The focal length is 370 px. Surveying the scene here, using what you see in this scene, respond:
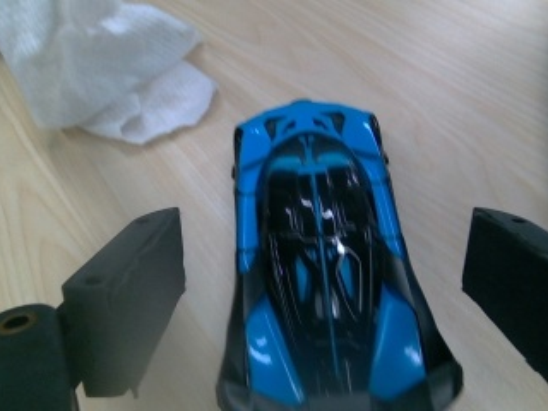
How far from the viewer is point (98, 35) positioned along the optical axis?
7.58 inches

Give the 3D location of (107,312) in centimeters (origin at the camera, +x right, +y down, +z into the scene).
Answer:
(-2.7, 1.7, 6.1)

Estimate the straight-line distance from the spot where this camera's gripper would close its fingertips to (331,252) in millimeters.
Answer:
16

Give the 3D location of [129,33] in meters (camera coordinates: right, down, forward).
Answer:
(-0.077, -0.092, 0.202)

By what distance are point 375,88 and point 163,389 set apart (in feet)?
0.604

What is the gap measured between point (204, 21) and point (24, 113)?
0.441 feet

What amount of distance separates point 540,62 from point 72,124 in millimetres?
273

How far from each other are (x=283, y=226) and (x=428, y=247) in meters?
0.068

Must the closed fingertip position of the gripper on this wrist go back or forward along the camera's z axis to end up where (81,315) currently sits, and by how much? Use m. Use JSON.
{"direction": "back", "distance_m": 0.050}

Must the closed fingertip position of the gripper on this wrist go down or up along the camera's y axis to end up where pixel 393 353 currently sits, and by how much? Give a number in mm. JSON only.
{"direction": "down", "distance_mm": 37}

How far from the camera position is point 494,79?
0.206 meters

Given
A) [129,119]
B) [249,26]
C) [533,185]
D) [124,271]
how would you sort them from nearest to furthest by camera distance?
[124,271] → [533,185] → [129,119] → [249,26]

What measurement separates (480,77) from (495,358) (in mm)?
156

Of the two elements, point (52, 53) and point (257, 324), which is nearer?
point (257, 324)

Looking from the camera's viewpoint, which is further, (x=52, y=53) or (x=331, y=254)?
(x=52, y=53)

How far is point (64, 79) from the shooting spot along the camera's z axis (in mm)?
196

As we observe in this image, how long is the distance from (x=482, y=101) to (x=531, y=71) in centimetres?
4.1

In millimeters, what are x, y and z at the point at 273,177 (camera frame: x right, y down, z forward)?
(0, -11, 150)

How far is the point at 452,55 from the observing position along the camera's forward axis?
22.2 cm

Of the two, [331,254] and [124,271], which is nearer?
[124,271]

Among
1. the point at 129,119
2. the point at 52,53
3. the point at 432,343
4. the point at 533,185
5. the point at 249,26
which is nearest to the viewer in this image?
the point at 432,343

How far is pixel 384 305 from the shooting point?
0.382 feet

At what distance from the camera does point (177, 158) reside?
7.86 inches

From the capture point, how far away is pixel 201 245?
168 millimetres

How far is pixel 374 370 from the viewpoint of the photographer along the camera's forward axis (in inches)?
4.18

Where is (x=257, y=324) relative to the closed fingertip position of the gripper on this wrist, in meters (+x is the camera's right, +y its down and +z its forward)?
(-0.019, 0.031, 0.005)

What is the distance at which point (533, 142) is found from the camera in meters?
0.178
